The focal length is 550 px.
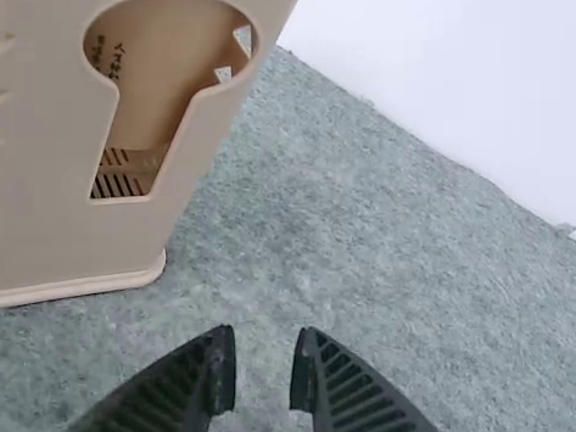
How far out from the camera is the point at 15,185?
0.152 m

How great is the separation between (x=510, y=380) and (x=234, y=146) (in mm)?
193

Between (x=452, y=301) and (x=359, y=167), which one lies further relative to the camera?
(x=359, y=167)

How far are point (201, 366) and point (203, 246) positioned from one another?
14.2cm

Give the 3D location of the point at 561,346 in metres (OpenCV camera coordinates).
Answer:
(0.160, 0.076, 0.323)

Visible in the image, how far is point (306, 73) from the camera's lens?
400 millimetres

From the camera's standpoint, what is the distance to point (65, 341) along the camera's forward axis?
7.69 inches

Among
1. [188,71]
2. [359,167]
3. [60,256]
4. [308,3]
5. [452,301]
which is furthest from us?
[308,3]

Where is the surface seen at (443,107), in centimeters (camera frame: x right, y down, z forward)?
(11.9, -8.2, 42.5)

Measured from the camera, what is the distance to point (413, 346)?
0.269m

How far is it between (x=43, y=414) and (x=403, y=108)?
338 millimetres

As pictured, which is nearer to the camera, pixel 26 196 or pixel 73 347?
pixel 26 196

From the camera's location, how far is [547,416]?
27.9 cm

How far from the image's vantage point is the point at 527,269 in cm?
36.1

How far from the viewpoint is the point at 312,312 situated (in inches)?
10.03

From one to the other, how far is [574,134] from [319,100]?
0.626ft

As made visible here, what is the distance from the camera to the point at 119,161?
0.174 m

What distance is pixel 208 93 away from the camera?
0.159m

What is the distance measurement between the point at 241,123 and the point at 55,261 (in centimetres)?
16.3

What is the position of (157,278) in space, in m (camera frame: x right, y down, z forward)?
(-0.055, 0.026, 0.228)

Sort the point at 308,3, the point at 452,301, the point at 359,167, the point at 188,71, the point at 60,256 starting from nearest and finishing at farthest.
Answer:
the point at 188,71, the point at 60,256, the point at 452,301, the point at 359,167, the point at 308,3

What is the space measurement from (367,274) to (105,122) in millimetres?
176

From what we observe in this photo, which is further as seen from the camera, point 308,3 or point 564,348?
point 308,3
